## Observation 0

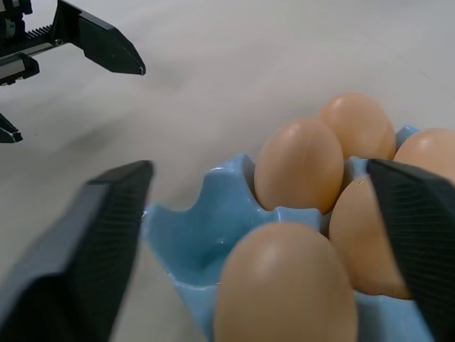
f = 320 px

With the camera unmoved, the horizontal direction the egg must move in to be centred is left.
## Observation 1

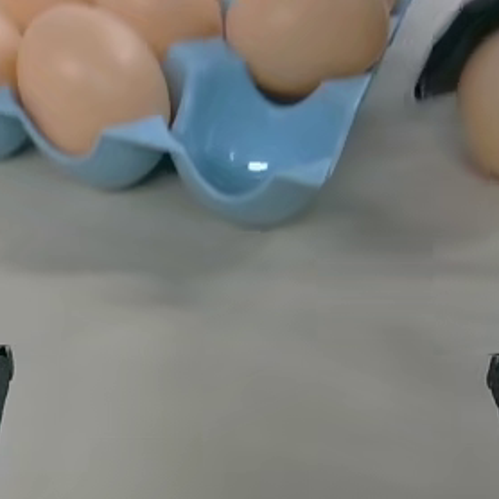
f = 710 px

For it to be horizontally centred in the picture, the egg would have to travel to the right.
